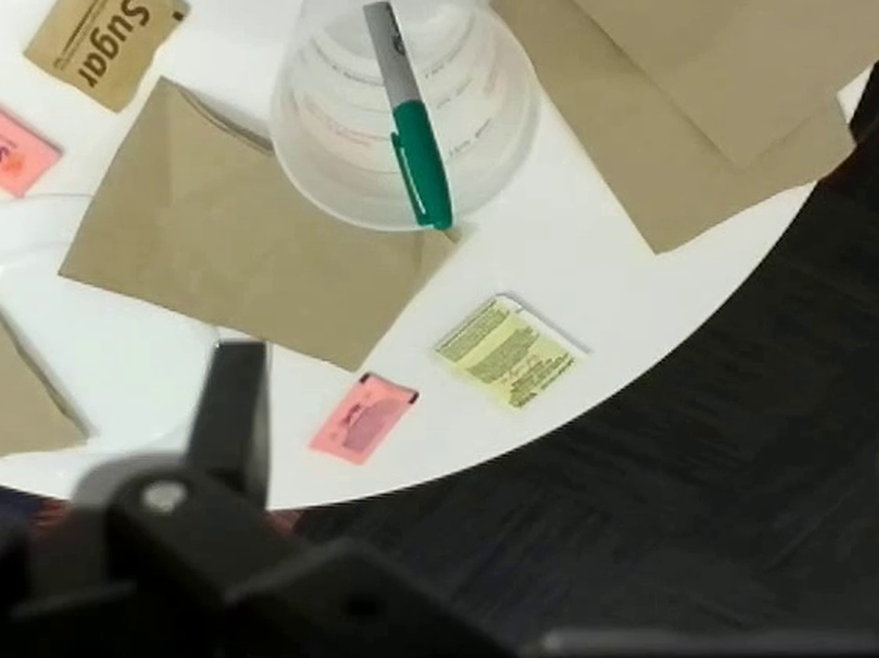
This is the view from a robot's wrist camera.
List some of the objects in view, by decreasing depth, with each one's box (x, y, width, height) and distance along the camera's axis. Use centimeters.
1. pink sweetener packet: [308, 374, 111, 90]; 62.6 cm
2. yellow sweetener packet: [435, 295, 147, 114]; 60.6 cm
3. brown paper napkin: [61, 80, 391, 289]; 53.9 cm
4. green marker: [364, 2, 90, 228]; 41.9 cm

